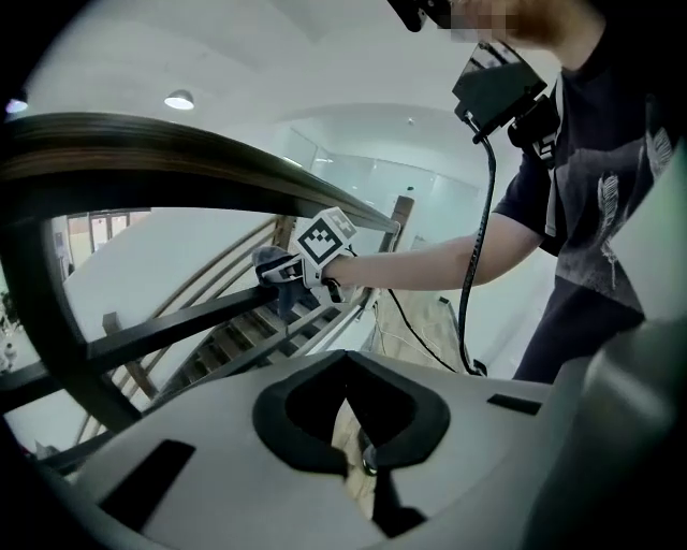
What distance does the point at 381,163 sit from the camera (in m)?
3.040

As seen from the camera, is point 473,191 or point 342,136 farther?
point 342,136

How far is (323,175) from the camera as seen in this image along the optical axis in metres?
3.678

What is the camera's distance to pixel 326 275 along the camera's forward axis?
0.272m

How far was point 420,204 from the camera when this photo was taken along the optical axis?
113.96 inches

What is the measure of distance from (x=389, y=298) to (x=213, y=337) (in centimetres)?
240.7

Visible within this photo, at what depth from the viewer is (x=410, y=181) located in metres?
2.879

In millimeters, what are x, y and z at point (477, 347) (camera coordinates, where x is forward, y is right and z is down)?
(1387, 1447, 816)

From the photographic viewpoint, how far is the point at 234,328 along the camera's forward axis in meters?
1.600

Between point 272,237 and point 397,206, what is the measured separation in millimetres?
1567

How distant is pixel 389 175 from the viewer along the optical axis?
303.5 cm

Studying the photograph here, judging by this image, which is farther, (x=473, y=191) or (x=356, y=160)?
(x=356, y=160)

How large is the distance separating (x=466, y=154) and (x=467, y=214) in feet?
3.982

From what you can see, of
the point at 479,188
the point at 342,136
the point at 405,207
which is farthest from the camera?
the point at 342,136

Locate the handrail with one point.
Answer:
(161, 161)

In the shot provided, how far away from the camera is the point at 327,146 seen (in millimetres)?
3372

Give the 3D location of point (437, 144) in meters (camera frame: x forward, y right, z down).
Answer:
(2.444, 1.834, -2.541)

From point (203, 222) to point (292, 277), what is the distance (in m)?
1.634
